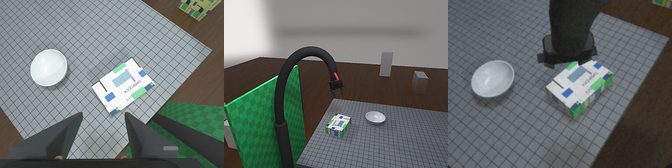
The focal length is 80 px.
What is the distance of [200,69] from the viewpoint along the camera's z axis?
1055 mm

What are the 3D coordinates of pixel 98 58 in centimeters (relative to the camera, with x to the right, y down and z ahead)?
(-5.7, -10.7, 35.0)

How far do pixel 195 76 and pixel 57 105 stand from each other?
4.783 ft

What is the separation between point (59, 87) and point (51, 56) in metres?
0.133

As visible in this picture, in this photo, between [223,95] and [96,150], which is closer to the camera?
[96,150]

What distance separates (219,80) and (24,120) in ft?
5.942

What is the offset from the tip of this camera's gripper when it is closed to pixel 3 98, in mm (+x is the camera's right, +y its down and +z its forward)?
(-451, 20, 244)

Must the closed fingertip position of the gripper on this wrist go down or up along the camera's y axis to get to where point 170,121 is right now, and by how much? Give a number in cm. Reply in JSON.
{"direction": "down", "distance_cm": 20.9}

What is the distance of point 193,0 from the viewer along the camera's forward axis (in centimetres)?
103.7

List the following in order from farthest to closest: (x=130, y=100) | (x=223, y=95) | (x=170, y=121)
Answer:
(x=223, y=95), (x=170, y=121), (x=130, y=100)

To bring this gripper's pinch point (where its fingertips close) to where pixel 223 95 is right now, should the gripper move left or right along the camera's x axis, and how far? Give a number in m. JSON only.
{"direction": "right", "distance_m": 1.343}

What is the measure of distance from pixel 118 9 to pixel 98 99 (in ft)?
1.335

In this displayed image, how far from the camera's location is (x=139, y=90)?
270 mm

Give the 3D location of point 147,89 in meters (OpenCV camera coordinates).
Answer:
(0.115, 0.018, 0.269)

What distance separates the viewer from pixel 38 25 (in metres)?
0.393

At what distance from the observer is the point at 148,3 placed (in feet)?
4.051

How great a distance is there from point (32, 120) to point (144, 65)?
19.62 inches

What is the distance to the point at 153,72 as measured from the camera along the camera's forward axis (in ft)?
1.069

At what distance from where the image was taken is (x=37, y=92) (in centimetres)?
34.8

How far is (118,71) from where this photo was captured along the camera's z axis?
0.931 feet

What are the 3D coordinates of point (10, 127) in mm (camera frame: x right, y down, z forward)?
(-1362, 586, 1122)

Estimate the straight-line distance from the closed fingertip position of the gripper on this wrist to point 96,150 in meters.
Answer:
0.279

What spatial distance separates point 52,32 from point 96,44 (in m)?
0.217

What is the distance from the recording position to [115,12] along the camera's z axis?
0.374 meters

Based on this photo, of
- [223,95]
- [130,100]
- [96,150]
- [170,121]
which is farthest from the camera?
[223,95]

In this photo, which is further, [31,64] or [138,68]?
[31,64]
